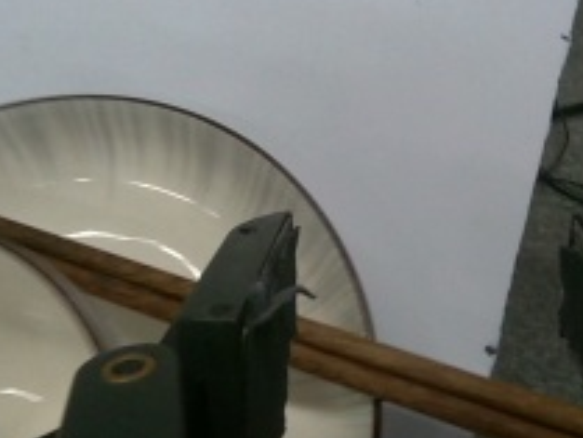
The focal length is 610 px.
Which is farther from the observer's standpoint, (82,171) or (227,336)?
(82,171)

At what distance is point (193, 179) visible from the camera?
0.197m

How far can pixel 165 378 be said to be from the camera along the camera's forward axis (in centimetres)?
6.9

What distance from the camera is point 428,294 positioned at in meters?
0.192

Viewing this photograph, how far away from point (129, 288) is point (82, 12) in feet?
0.453

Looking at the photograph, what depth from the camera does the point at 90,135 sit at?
20.3 cm

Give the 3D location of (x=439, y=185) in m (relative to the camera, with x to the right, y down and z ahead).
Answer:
(0.052, -0.012, 0.207)

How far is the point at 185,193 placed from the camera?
7.80 inches

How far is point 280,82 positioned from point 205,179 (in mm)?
57

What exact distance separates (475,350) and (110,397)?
14.1 cm

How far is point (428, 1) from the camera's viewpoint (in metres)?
0.239

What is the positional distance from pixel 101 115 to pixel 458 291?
0.415 feet

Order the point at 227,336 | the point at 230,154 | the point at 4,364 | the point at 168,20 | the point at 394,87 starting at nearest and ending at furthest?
1. the point at 227,336
2. the point at 4,364
3. the point at 230,154
4. the point at 394,87
5. the point at 168,20

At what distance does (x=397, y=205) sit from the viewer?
0.206 meters

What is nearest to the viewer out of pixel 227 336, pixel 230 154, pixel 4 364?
pixel 227 336

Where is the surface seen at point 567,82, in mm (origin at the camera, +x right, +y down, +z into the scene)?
(456, -227, 950)

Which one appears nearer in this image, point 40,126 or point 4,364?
point 4,364

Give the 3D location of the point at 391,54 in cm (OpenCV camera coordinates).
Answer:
(3.9, -6.3, 23.0)

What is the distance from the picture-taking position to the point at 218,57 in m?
0.238

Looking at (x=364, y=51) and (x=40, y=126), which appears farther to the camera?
(x=364, y=51)

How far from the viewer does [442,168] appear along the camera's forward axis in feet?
0.687

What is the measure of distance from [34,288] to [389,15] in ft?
0.547

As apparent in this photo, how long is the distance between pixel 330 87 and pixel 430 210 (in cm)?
6.1
